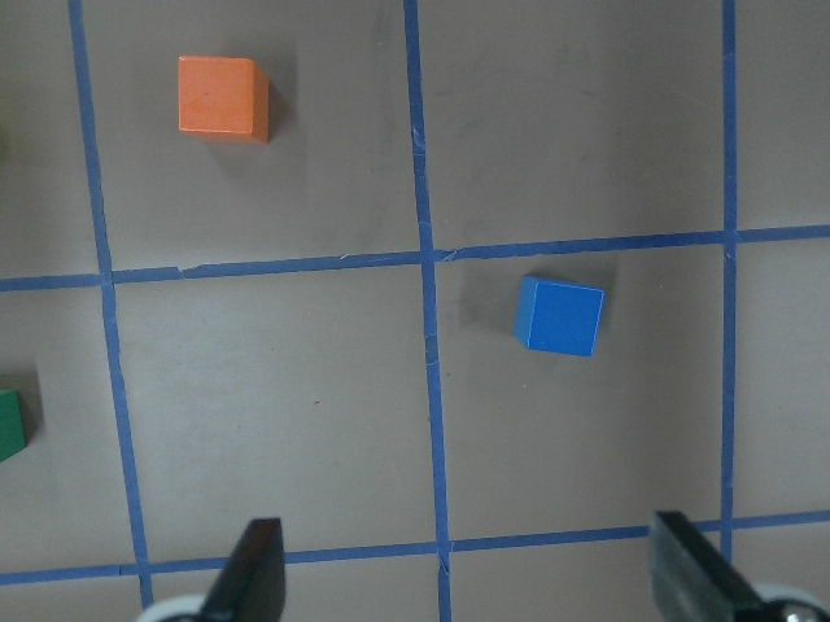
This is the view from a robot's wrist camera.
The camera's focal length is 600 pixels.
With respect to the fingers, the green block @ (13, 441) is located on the left.
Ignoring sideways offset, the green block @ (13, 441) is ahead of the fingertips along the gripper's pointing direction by 28.8 cm.
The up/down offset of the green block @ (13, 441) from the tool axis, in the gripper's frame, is 7.4 cm down.
